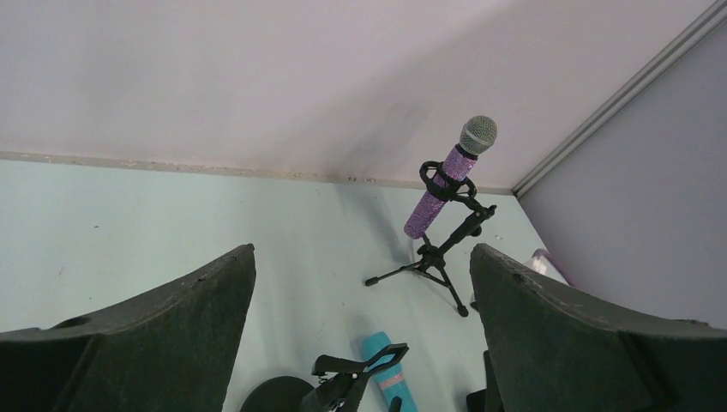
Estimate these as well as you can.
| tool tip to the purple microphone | 16.8 inches |
